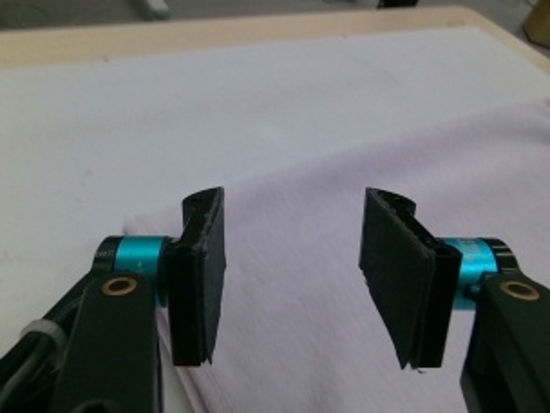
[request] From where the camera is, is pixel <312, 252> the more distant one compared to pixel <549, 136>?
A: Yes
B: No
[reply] B
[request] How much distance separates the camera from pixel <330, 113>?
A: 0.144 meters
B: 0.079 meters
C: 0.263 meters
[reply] C
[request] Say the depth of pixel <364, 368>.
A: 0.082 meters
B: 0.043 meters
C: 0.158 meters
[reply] C
